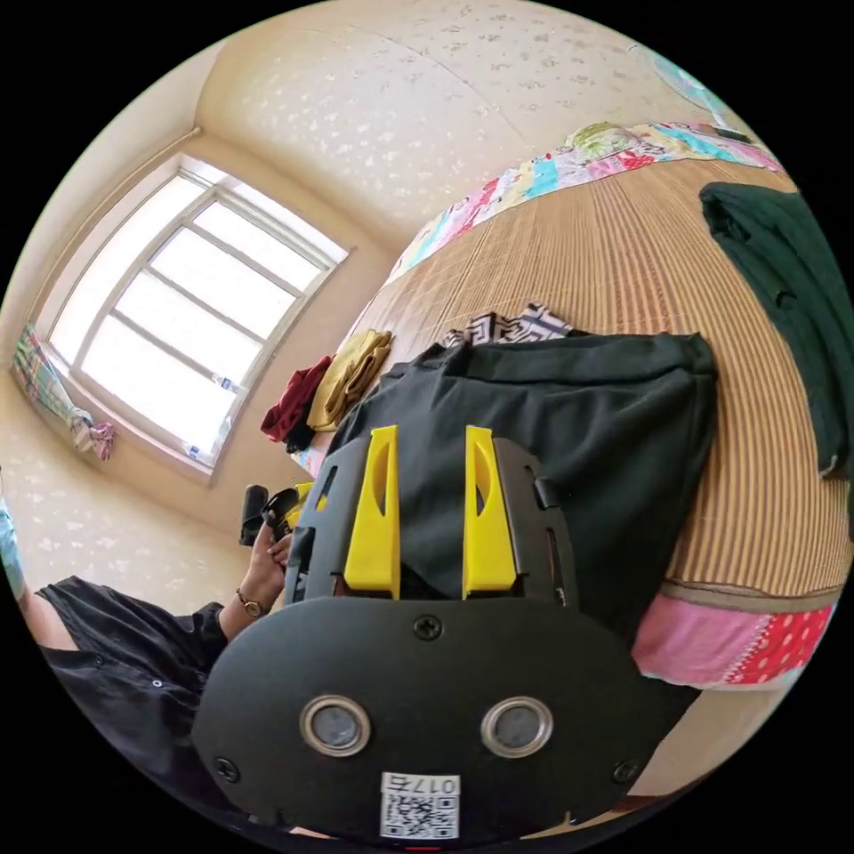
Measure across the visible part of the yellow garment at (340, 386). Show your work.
True size: about 37.0 cm
Opposite edges: (313, 429), (377, 331)
Size in the image = sqrt((377 - 313)^2 + (429 - 331)^2) = 117 px
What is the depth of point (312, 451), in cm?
78.9
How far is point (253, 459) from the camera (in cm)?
150.3
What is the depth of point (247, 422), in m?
1.481
